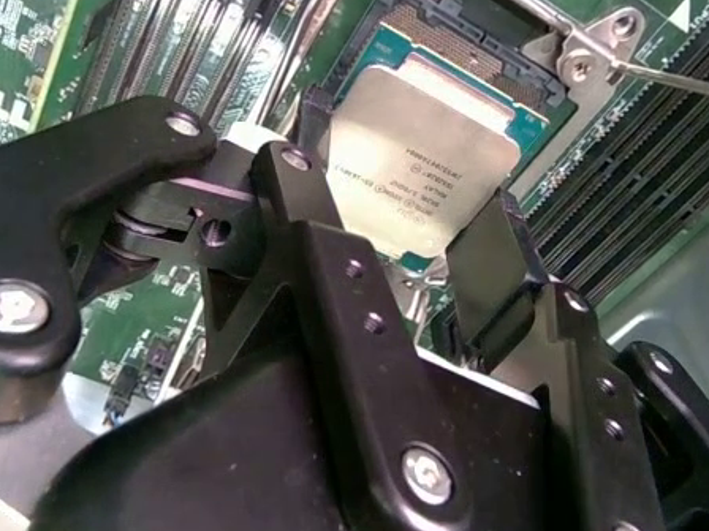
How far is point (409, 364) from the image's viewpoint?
3.00 inches

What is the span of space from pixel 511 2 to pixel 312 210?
7.8cm

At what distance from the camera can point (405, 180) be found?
151 millimetres

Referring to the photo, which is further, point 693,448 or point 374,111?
point 374,111

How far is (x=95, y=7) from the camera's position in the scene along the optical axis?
123 millimetres

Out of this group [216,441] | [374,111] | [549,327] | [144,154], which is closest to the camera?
[216,441]

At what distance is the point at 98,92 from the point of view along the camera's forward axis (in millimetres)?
151

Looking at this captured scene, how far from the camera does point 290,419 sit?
0.226ft

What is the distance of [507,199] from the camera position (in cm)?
14.8

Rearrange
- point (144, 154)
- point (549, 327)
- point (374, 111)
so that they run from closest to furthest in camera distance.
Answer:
1. point (144, 154)
2. point (549, 327)
3. point (374, 111)

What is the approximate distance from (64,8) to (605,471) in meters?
0.145

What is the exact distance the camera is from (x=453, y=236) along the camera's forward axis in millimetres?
159

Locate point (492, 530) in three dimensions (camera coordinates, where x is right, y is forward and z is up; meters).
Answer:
(0.015, 0.071, -0.029)

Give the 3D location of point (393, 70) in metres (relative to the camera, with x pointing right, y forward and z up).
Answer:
(0.009, 0.136, 0.043)

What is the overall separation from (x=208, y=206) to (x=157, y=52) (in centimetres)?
6.3

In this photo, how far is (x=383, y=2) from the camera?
0.136 metres

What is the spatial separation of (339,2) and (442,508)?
0.114 meters

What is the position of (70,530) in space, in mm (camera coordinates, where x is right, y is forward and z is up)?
(-23, 51, -21)

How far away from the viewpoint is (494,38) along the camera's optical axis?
14.2 centimetres

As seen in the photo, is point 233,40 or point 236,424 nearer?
point 236,424

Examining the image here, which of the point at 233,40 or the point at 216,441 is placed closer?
the point at 216,441

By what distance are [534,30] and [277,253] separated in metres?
0.090
